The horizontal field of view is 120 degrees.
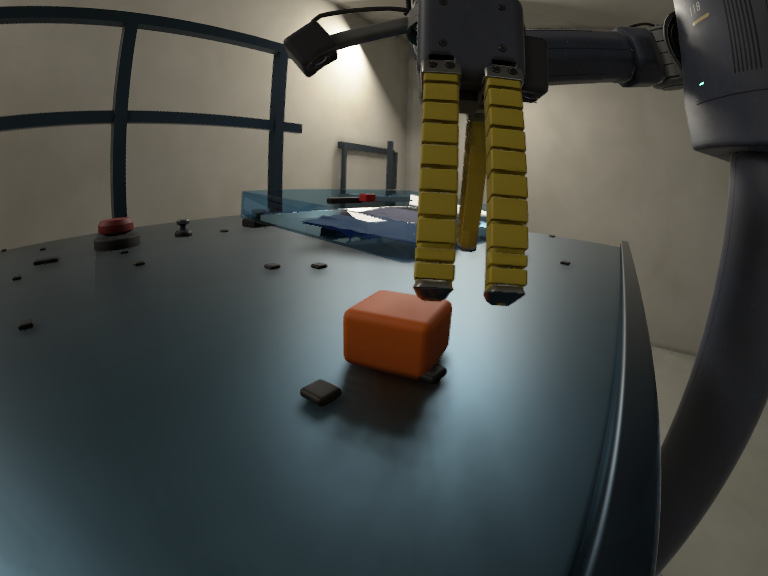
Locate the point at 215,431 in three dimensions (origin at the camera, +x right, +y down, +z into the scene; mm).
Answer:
(-82, 69, 156)

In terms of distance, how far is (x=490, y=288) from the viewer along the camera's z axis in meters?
0.143

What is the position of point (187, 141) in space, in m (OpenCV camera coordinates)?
(-1.006, -0.750, 1.597)

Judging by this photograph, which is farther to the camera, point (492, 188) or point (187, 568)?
point (492, 188)

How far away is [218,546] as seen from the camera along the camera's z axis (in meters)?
0.095

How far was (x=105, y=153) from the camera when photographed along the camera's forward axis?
1263 millimetres

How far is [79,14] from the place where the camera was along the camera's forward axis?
59.8cm

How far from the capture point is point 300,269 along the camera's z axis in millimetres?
484

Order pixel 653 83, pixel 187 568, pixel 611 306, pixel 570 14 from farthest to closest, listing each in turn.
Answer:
pixel 570 14, pixel 653 83, pixel 611 306, pixel 187 568

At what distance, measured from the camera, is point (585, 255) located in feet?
2.371

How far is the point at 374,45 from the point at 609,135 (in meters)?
1.939

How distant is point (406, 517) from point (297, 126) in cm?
156.7

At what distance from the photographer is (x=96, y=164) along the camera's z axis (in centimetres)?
124.1

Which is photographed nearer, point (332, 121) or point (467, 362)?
point (467, 362)

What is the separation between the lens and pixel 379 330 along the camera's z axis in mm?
215

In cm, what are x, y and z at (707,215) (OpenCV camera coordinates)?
(223.4, -50.1, 181.3)

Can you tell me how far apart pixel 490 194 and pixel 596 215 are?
2691 millimetres

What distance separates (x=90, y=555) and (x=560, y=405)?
234 millimetres

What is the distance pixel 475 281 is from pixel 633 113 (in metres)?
2.557

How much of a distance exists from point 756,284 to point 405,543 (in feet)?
1.706

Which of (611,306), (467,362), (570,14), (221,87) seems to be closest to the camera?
(467,362)

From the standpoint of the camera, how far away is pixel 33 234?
1057mm

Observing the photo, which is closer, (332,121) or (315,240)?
(315,240)
